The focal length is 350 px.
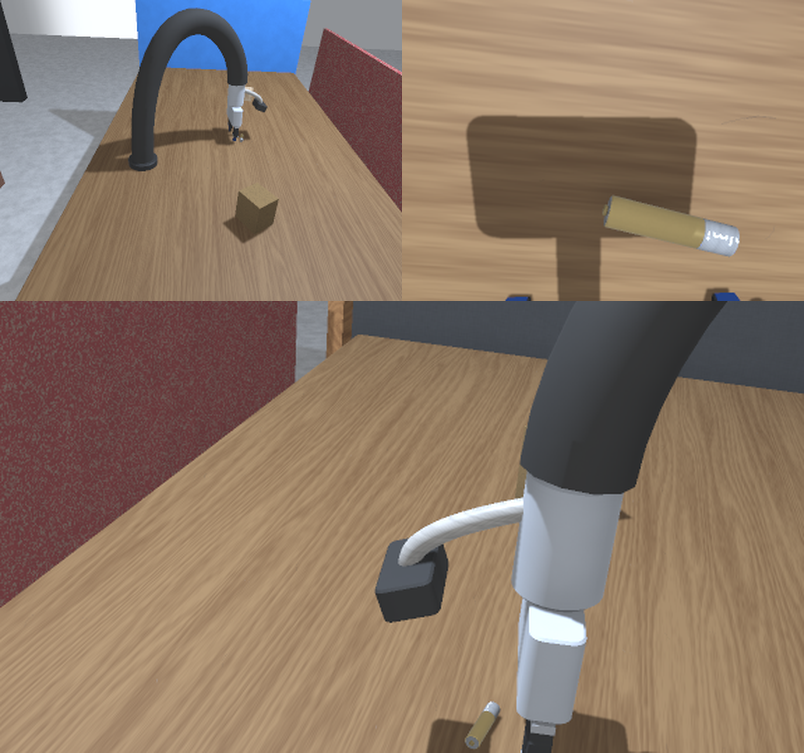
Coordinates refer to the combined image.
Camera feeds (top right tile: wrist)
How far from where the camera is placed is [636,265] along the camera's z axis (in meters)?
0.122

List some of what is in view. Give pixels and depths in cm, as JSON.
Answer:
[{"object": "battery", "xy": [670, 226], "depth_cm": 10.7}]

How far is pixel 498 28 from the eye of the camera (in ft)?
0.345

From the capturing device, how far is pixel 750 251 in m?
0.120

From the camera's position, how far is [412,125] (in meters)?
0.111

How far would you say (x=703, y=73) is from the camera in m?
0.107

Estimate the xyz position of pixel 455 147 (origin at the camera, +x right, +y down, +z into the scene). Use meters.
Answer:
(-0.045, 0.000, 0.113)

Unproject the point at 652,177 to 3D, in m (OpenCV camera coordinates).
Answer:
(0.016, 0.009, 0.114)

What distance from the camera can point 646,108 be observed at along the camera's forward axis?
0.110 metres

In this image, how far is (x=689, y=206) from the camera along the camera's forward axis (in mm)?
117

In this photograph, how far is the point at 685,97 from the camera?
0.109 m
